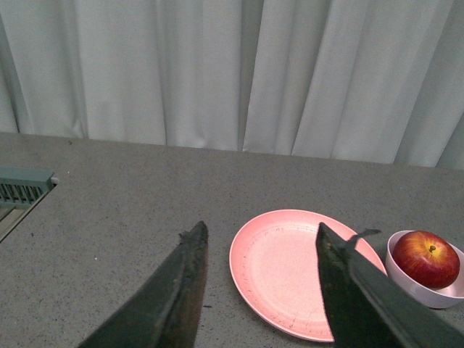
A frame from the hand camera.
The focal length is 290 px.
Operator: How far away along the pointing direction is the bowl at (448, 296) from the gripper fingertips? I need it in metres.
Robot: 0.166 metres.
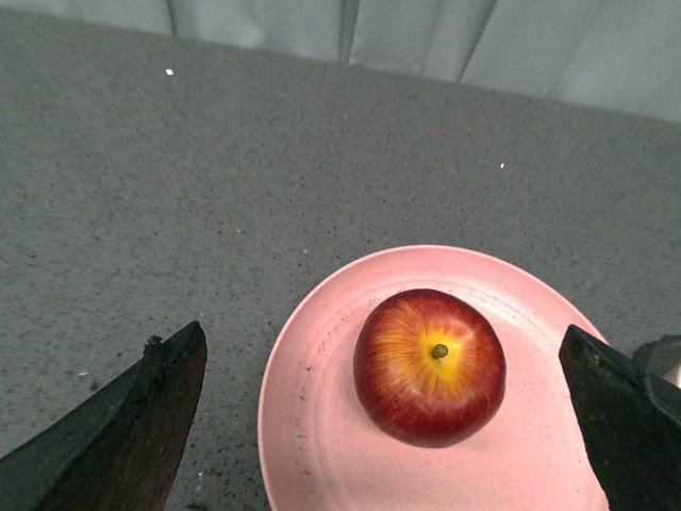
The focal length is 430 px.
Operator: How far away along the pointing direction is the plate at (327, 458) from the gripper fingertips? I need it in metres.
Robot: 0.071 metres.
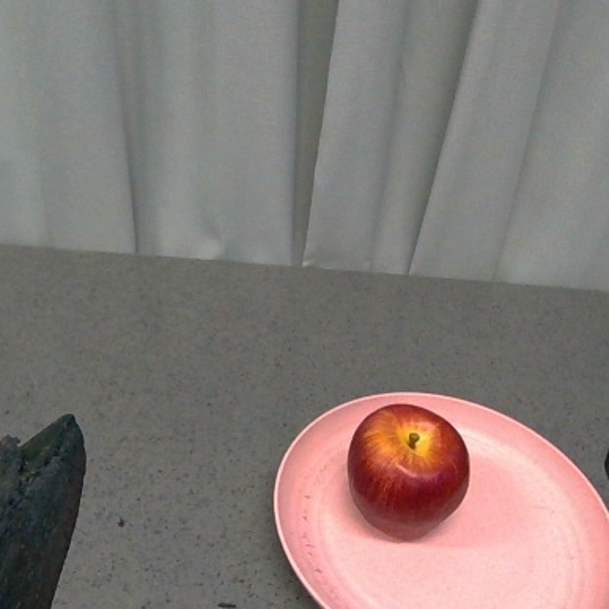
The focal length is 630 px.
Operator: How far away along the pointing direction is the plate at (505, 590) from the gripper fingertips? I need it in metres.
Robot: 0.178 metres.
